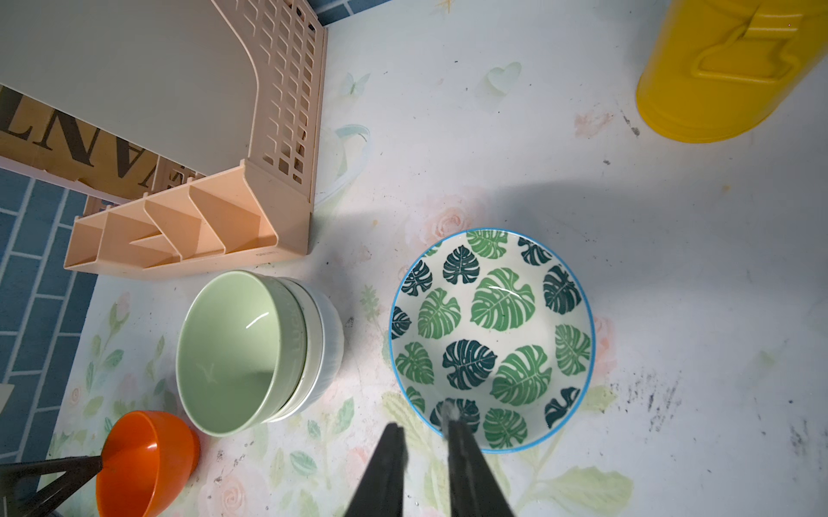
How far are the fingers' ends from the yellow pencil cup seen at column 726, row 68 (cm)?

about 25.8 cm

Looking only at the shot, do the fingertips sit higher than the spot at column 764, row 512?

yes

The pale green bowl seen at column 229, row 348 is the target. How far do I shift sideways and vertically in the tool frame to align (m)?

0.175 m to the left / 0.093 m down

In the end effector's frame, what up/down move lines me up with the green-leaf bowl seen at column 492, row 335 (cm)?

5.5 cm down

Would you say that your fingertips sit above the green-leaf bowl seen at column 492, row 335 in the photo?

no

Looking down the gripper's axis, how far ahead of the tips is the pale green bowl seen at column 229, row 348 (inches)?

about 5.6 in

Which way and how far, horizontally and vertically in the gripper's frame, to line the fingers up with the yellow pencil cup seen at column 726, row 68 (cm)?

18.3 cm to the right / 11.0 cm up

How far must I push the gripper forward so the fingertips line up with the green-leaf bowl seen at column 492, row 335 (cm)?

about 11.5 cm

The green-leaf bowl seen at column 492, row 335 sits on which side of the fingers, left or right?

right

